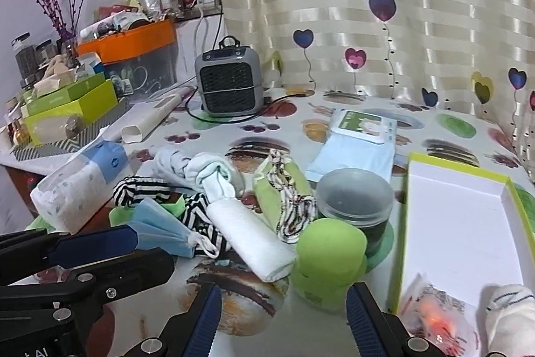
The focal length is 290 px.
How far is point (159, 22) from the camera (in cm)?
59.2
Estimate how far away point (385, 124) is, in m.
0.334
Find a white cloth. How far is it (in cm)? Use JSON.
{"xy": [263, 252], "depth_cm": 24.5}
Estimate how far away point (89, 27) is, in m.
0.536
